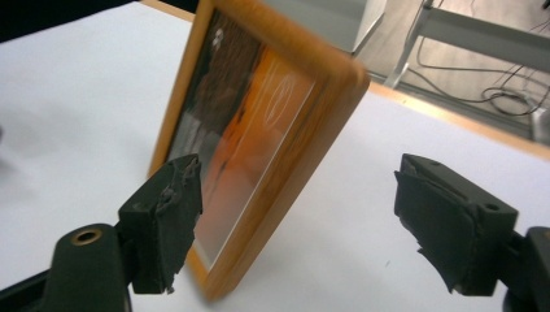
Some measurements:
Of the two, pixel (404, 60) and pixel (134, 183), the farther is pixel (404, 60).
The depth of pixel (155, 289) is 70 millimetres.
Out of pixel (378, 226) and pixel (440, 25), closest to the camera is pixel (378, 226).
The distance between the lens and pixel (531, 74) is 1805 millimetres.
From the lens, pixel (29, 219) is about 225 millimetres away.
